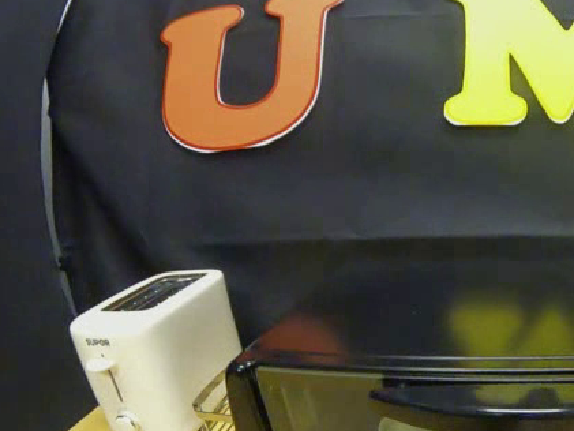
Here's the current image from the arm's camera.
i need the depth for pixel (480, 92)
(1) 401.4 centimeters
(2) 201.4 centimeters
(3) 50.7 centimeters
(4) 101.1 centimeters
(3)
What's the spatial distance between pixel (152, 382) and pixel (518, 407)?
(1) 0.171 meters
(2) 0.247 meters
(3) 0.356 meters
(3)
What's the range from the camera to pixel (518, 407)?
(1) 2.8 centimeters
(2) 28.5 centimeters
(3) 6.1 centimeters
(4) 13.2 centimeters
(4)
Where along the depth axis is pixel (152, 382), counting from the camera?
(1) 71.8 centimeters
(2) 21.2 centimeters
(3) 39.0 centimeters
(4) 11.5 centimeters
(3)
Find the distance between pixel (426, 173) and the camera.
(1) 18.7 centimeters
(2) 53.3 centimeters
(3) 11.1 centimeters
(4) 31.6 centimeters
(2)
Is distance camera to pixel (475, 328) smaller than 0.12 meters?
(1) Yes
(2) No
(2)
